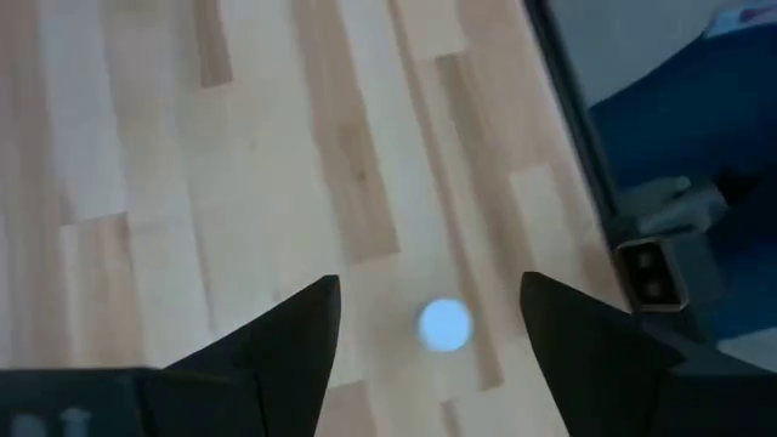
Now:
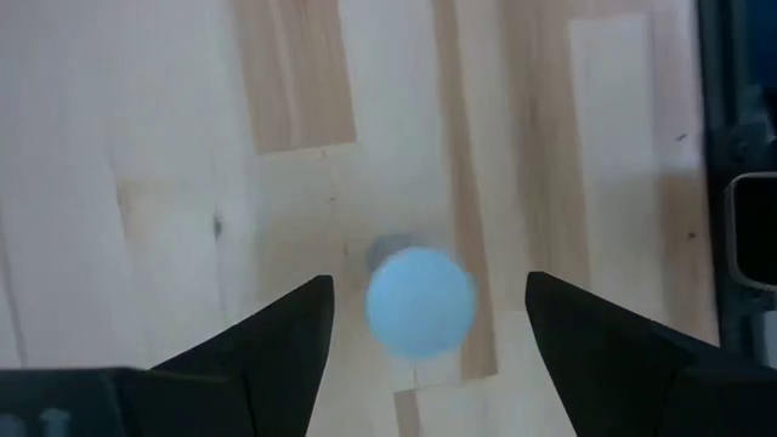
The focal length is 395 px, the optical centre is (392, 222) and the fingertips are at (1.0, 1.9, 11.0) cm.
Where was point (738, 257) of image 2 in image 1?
[635, 292]
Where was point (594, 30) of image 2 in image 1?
[523, 177]
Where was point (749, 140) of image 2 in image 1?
[627, 223]
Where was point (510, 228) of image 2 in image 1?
[494, 289]
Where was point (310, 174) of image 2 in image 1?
[377, 272]
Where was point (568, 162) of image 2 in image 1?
[522, 248]
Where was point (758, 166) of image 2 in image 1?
[632, 238]
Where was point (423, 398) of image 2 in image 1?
[458, 406]
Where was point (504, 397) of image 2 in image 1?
[509, 402]
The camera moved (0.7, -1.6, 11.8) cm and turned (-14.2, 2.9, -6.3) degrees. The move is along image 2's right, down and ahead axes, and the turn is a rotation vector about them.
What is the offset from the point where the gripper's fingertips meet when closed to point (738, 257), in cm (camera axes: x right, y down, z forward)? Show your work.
Same point in image 1: (635, 292)
Lens distortion: small
With the camera's turn undone = (635, 292) rotated by (14.2, -2.9, 6.3) degrees = (600, 217)
Disparity in x = 600 - 738 = -138 px
Pixels from centre = 600 - 392 = 208 px
Depth = (focal length * move right - pixels from centre * move ahead) / disparity = (395 * 0.7 - 208 * 11.8) / (-138) = (276.5 - 2454.4) / (-138) = -2177.9 / (-138) = 15.8 cm
Right of the camera ~ 14.1 cm
Down from the camera ~ 1.4 cm
Offset = (right, down, depth) - fingertips = (14.1, 1.4, 15.8) - (1.0, 1.9, 11.0) = (13.1, -0.5, 4.8) cm
Between the fingers? no
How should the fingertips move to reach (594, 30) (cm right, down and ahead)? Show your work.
Same point in image 1: (523, 177)
Lens distortion: small
With the camera's turn undone = (523, 177) rotated by (14.2, -2.9, 6.3) degrees = (518, 89)
Disparity in x = 518 - 594 = -76 px
Pixels from centre = 518 - 392 = 126 px
Depth = (focal length * move right - pixels from centre * move ahead) / disparity = (395 * 0.7 - 126 * 11.8) / (-76) = (276.5 - 1486.8) / (-76) = -1210.3 / (-76) = 15.9 cm
Right of the camera ~ 8.3 cm
Down from the camera ~ -7.8 cm
Offset = (right, down, depth) - fingertips = (8.3, -7.8, 15.9) - (1.0, 1.9, 11.0) = (7.3, -9.7, 4.9) cm
Between the fingers? no
